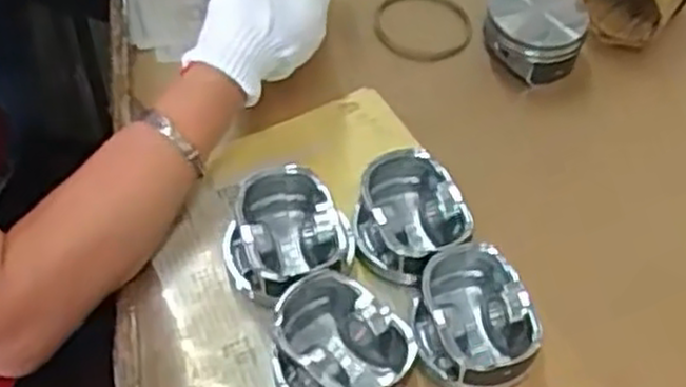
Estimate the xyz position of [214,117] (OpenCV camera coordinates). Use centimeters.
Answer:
(-8.8, -5.3, 58.7)

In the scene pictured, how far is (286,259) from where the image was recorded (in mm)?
574

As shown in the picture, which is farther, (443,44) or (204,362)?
(443,44)

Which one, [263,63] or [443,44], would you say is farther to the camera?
[443,44]

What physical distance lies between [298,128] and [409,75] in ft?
0.370

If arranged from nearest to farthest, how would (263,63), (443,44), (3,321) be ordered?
(3,321) → (263,63) → (443,44)

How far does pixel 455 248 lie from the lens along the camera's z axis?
1.751 ft

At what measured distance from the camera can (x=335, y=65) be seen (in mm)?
694

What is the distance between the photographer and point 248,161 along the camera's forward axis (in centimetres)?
63.1

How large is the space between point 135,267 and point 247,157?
0.434 ft

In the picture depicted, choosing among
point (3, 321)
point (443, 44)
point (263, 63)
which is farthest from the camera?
point (443, 44)

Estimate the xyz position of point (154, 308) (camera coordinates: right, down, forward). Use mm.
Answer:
(-120, 74, 549)

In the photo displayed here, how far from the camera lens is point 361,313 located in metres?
0.512

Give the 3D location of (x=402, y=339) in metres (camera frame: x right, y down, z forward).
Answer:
(0.037, 0.089, 0.506)

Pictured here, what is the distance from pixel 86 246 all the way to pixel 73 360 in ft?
1.073

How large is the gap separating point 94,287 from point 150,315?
0.134ft

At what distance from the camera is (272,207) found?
1.906 feet

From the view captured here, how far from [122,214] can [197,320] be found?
0.273 ft

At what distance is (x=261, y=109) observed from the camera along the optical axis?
0.647 meters

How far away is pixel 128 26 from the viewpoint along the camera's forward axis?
2.297 ft

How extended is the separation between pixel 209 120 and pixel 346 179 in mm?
113

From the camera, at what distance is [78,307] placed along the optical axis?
53.2 centimetres
